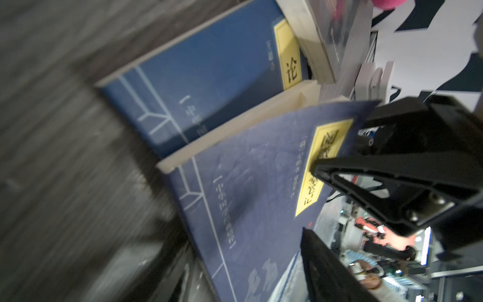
**Question:** If the image were mirrored left-to-right, which side would the yellow label at (329, 135) be on relative to the navy book at (249, 193), right or left?
**Answer:** left

**Question:** If the gripper drifted off the yellow label at (329, 135) and ended up over the navy book at (249, 193), which way did it drift, right or left?
**Answer:** left

**Question:** Reading the photo row by row from the top, which of the yellow label at (329, 135) or the navy book at (249, 193) would you reach first?
**Answer:** the yellow label

